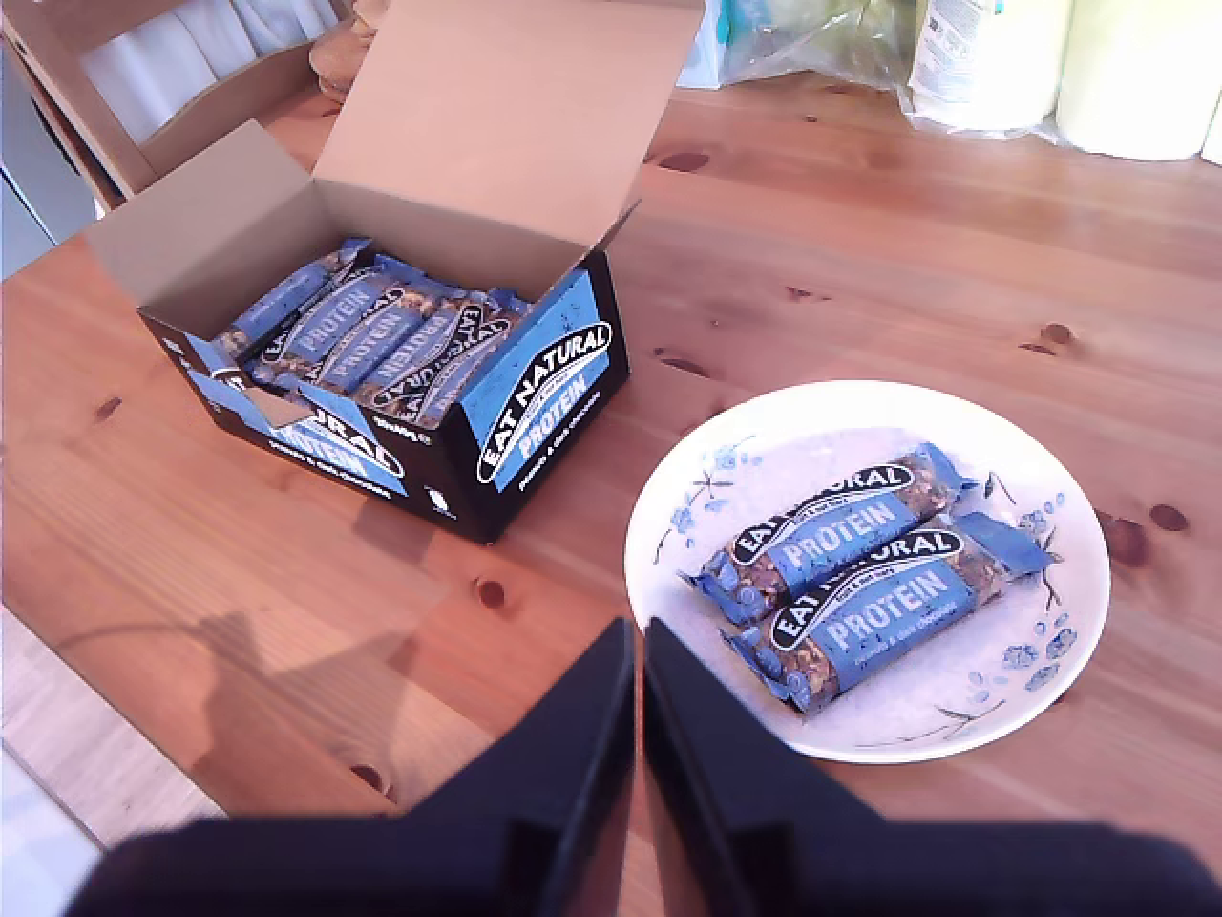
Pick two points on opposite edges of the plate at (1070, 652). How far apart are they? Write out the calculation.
Actual span ≈ 19.1 cm
Opposite edges: (698, 428), (1052, 704)
Span in the image = sqrt((1052 - 698)^2 + (704 - 428)^2) = 449 px
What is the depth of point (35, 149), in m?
1.51
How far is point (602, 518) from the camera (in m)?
0.44
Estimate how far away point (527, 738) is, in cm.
9.3
